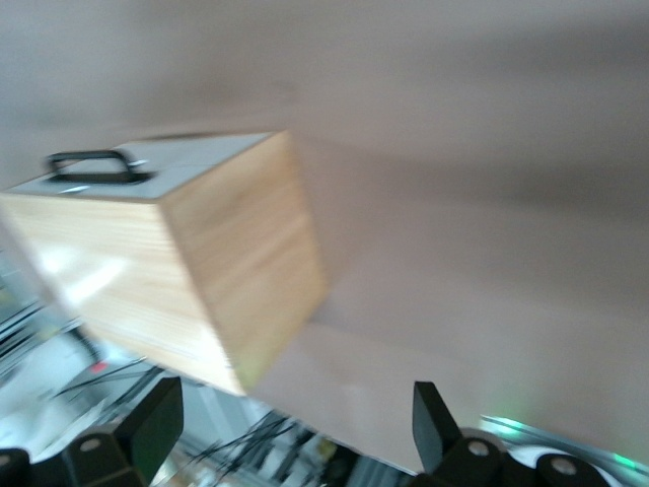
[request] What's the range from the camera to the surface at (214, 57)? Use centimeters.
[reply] 47.4 centimeters.
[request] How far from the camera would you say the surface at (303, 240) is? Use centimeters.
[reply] 54.5 centimeters.
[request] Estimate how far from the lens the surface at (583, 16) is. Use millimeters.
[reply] 293 millimeters.
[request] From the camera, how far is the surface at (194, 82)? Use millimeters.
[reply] 511 millimeters.
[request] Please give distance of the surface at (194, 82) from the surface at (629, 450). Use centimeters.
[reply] 72.5 centimeters.
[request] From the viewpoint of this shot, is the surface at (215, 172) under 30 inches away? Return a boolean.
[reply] True
